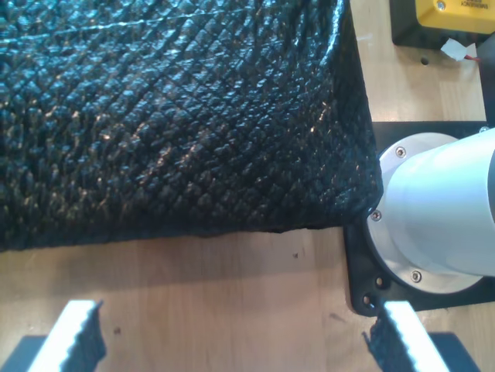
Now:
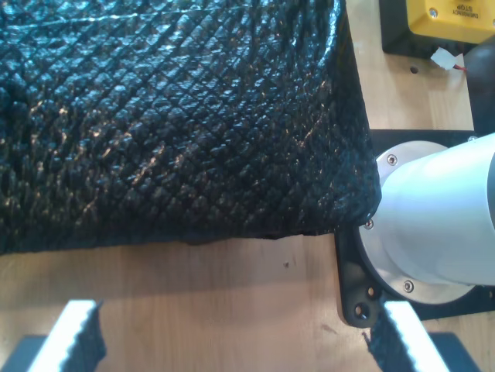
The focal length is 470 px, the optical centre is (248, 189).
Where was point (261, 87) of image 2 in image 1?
[264, 88]
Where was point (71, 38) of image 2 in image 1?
[81, 46]
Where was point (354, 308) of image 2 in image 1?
[362, 298]
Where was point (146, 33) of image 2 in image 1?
[152, 39]
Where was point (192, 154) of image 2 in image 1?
[197, 154]
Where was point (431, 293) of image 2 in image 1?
[439, 283]
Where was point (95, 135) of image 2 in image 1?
[105, 138]
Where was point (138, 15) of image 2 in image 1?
[144, 22]
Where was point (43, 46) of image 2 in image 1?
[56, 54]
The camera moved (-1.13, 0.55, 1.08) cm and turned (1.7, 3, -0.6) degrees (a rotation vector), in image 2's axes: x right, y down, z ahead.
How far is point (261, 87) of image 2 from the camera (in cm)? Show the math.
Match in image 1: (264, 88)
Lens distortion: small
With the camera's turn undone = (264, 88) rotated by (-1.7, -3, 0.6) degrees = (240, 103)
Disparity in x = 240 - 261 = -21 px
Pixels from centre = 240 - 248 = -8 px
Depth = (focal length · move right - pixels from centre · move ahead) / disparity = (470 · (-1.13) - (-8) · 1.08) / (-21) = (-531.1 - (-8.64)) / (-21) = -522.46 / (-21) = 24.9 cm
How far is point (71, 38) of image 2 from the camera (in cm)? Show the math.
Match in image 1: (81, 46)
Lens distortion: small
With the camera's turn undone = (81, 46) rotated by (-1.7, -3, 0.6) degrees = (56, 57)
Disparity in y = 57 - 38 = 19 px
Pixels from centre = 57 - 189 = -132 px
Depth = (focal length · move down - pixels from centre · move ahead) / disparity = (470 · 0.55 - (-132) · 1.08) / 19 = (258.5 - (-142.56)) / 19 = 401.06 / 19 = 21.1 cm
